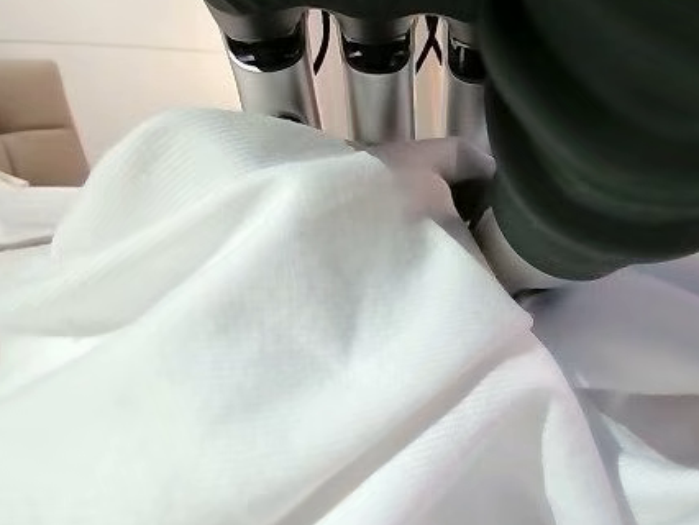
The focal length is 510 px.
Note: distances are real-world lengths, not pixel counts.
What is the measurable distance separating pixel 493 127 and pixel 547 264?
0.070 ft

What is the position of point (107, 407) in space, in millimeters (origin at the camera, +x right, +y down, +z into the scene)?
(-33, 20, 75)

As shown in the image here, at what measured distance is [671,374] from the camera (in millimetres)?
84

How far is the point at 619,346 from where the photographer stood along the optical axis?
0.284ft

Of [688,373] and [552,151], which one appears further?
[688,373]

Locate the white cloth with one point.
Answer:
[292,407]

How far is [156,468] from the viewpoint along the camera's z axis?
69 mm

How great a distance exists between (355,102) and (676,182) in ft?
0.336

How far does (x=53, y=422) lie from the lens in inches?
3.07

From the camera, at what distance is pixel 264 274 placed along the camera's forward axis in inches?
2.64

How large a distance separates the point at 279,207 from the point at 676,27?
0.159ft

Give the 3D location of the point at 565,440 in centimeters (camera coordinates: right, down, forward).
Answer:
(3.2, 2.7, 7.2)

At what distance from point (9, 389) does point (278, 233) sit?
5.9cm

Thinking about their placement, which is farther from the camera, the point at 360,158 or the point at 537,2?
the point at 360,158

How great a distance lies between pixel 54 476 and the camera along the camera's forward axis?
0.245ft

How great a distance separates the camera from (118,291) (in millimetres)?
79

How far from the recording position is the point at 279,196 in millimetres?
71
